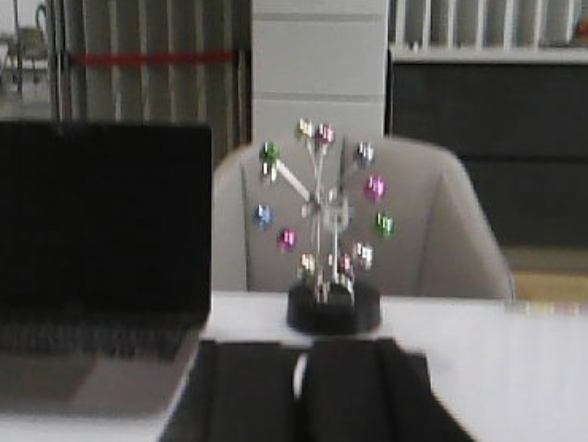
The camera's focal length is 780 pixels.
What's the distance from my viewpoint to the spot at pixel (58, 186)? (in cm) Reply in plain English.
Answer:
Measured from the camera, the spot at pixel (58, 186) is 86.0 cm away.
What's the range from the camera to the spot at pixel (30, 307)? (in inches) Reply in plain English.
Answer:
The spot at pixel (30, 307) appears at a camera distance of 34.3 in.
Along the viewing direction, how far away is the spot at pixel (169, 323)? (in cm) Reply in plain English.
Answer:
In this image, the depth of the spot at pixel (169, 323) is roughly 83.7 cm.
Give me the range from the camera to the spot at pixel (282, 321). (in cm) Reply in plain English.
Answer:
The estimated depth of the spot at pixel (282, 321) from the camera is 87.2 cm.
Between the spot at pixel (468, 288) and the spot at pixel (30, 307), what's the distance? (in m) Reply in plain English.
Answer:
The spot at pixel (468, 288) and the spot at pixel (30, 307) sit about 0.522 m from each other.
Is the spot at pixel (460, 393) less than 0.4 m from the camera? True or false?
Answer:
false
